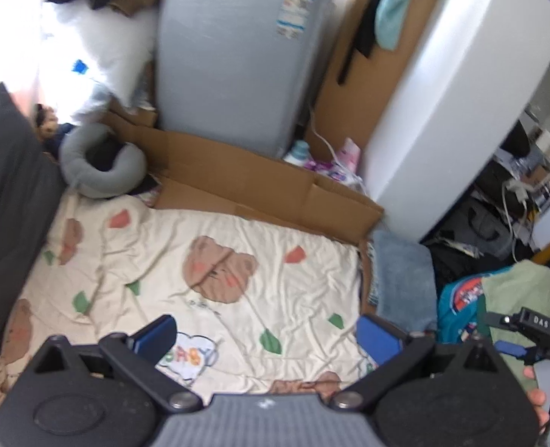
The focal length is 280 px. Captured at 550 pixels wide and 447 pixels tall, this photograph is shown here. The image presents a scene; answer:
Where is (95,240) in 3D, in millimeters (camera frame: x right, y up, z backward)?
(-542, -41, -709)

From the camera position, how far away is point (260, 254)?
0.868 meters

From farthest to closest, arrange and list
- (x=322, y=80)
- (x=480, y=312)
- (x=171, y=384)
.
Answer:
(x=322, y=80), (x=480, y=312), (x=171, y=384)

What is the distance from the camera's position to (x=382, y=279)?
715mm

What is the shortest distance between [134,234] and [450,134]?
0.960 metres

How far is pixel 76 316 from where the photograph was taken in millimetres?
573

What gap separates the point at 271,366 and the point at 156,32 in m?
1.020

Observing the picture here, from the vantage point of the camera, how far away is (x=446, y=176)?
699 mm

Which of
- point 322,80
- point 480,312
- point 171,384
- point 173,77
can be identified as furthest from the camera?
point 322,80

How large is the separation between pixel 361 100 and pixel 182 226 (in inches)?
30.37

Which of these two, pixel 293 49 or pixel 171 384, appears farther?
pixel 293 49

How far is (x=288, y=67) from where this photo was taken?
26.31 inches

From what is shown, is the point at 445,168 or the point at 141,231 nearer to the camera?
the point at 445,168

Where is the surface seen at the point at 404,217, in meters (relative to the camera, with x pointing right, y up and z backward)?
(0.434, 0.028, -0.851)

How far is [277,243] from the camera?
909mm

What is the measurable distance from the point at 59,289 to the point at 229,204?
25.60 inches

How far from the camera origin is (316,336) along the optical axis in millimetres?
728

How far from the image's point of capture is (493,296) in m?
0.573

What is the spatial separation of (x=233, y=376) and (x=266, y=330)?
0.159 meters

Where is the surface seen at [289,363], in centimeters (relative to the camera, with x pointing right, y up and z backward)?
(4.2, -36.8, -66.3)

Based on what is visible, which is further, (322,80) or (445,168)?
(322,80)

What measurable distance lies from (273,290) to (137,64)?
808 mm

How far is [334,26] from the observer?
2.452ft
